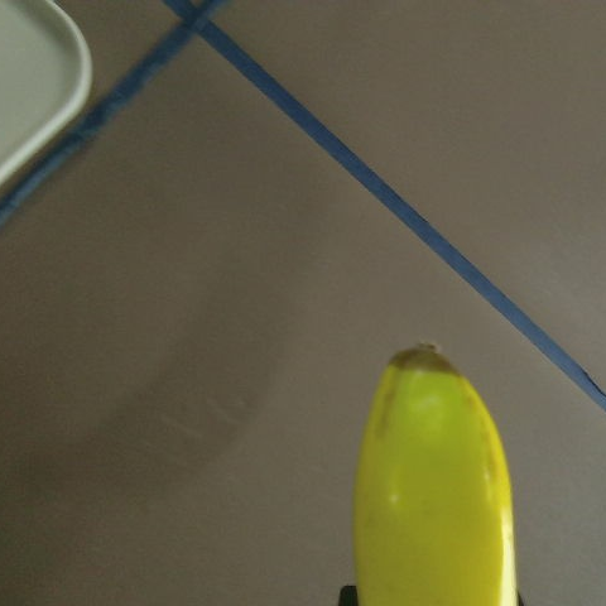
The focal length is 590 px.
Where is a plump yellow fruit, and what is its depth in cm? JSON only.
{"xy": [432, 530], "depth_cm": 11.7}
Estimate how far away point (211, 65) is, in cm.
30.6
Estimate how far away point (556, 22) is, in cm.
36.7
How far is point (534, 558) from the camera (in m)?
0.34
